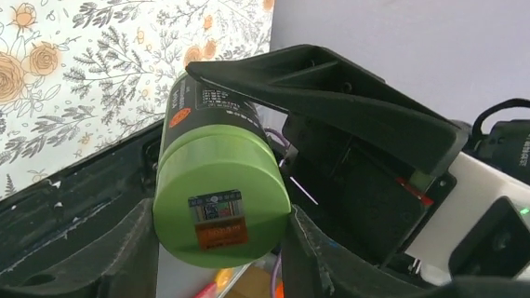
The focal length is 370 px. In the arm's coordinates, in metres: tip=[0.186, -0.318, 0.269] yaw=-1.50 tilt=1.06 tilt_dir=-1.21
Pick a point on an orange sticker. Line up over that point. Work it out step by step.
Orange sticker: pixel (229, 232)
Spot straight below the gripper: left of the image
Gap right in the image ≈ -0.015 m, after correcting for the viewing angle (in raw pixels, the point is right of the landing spot)
Gap up in the image ≈ 0.005 m
Image right, in the arm's axes = (cos(yaw), sin(yaw)) = (cos(-1.50), sin(-1.50)) = (0.071, -0.997)
Image up, in the arm's axes = (-sin(yaw), cos(yaw)) = (0.997, 0.071)
Move = gap right × image right + gap up × image up = -0.015 × (0.071, -0.997) + 0.005 × (0.997, 0.071) = (0.004, 0.015) m
Goal = tip + move = (0.186, -0.318) + (0.004, 0.015) = (0.190, -0.303) m
Length of the move = √(0.004² + 0.015²) = 0.016 m
Already lined up (within 0.02 m)? 0.016 < 0.02, so yes
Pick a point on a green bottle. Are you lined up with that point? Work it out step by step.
Green bottle: pixel (220, 201)
Spot straight below the gripper: left of the image
Gap right in the image ≈ -0.014 m, after correcting for the viewing angle (in raw pixels, the point is right of the landing spot)
Gap up in the image ≈ 0.018 m
Image right, in the arm's axes = (cos(yaw), sin(yaw)) = (cos(-1.50), sin(-1.50)) = (0.071, -0.997)
Image up, in the arm's axes = (-sin(yaw), cos(yaw)) = (0.997, 0.071)
Move = gap right × image right + gap up × image up = -0.014 × (0.071, -0.997) + 0.018 × (0.997, 0.071) = (0.017, 0.015) m
Goal = tip + move = (0.186, -0.318) + (0.017, 0.015) = (0.203, -0.303) m
Length of the move = √(0.017² + 0.015²) = 0.023 m
Lined up (within 0.02 m)? 0.023 ≥ 0.02, so no
